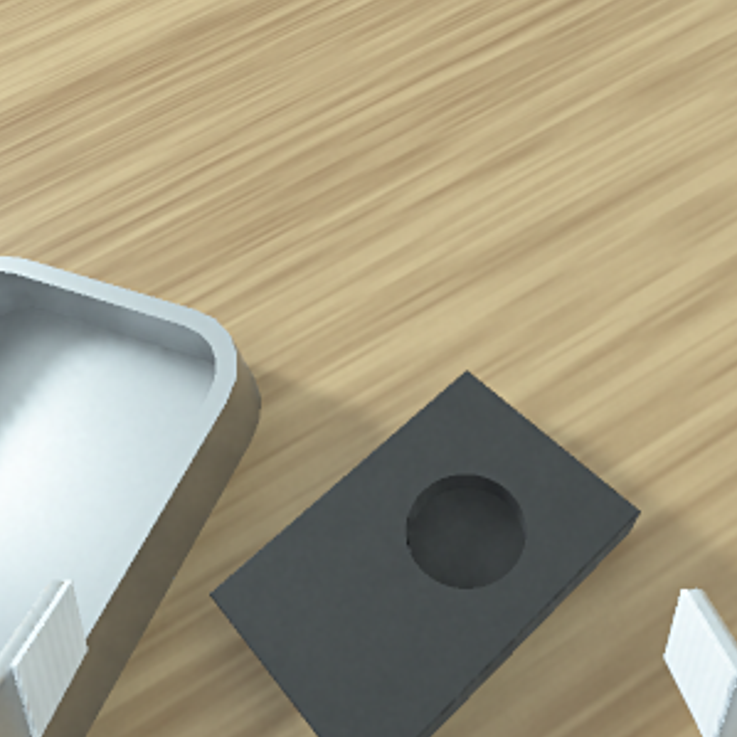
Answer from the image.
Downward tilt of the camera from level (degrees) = 56
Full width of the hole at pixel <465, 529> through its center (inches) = 0.9
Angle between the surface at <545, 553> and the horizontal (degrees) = 0
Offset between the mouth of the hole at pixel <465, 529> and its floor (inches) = 0.3
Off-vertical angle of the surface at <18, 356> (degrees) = 90
